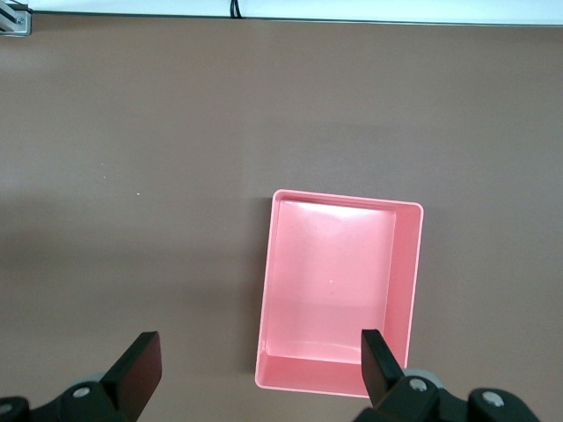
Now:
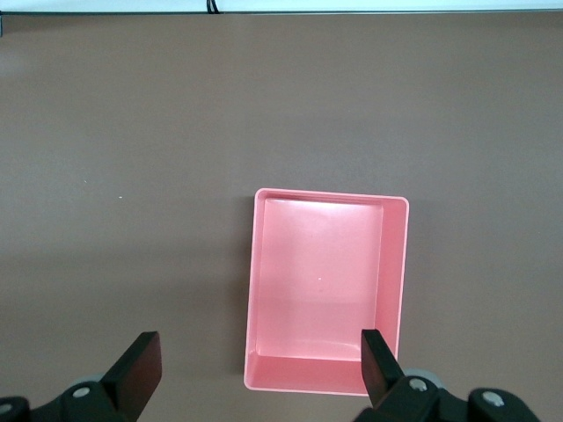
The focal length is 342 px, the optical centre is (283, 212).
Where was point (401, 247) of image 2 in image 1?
[414, 252]
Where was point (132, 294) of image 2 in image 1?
[146, 290]
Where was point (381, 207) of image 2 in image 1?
[394, 213]
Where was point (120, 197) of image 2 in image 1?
[138, 194]
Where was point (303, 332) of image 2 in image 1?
[313, 334]
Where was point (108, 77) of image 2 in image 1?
[131, 77]
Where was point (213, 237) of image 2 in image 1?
[228, 237]
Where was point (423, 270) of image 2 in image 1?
[434, 276]
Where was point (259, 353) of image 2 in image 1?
[268, 353]
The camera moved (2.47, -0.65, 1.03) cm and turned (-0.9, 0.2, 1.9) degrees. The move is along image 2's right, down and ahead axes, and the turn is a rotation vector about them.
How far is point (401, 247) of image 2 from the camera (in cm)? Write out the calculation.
Match in image 1: (414, 252)
Lens distortion: small
Without the rotation = (414, 252) rotated by (0.9, -0.2, -1.9) degrees = (414, 242)
Parallax in x = 414 - 401 = 13 px
Pixels from centre = 414 - 283 = 131 px
Depth = (focal length * move right - pixels from centre * move ahead) / parallax = (342 * 2.47 - 131 * 1.03) / 13 = (844.74 - 134.93) / 13 = 709.81 / 13 = 54.6 cm
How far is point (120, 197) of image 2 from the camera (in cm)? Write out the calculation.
Match in image 1: (138, 194)
Lens distortion: small
Without the rotation = (138, 194) rotated by (0.9, -0.2, -1.9) degrees = (136, 193)
Parallax in x = 136 - 120 = 16 px
Pixels from centre = 136 - 283 = -147 px
Depth = (focal length * move right - pixels from centre * move ahead) / parallax = (342 * 2.47 - (-147) * 1.03) / 16 = (844.74 - (-151.41)) / 16 = 996.15 / 16 = 62.3 cm
